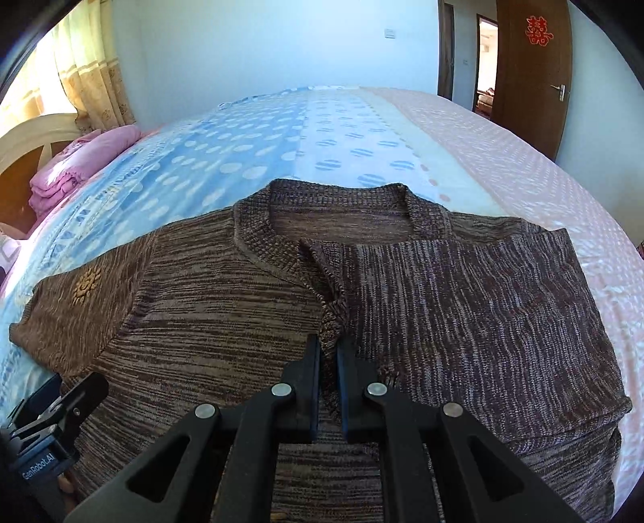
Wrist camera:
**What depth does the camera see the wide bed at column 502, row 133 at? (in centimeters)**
43.9

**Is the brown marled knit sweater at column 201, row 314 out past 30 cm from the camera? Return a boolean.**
False

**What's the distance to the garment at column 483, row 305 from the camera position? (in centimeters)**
12.8

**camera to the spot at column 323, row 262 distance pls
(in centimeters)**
15.8

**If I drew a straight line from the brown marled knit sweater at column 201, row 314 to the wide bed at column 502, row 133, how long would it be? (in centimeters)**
74.0

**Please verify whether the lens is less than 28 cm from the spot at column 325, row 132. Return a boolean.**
False

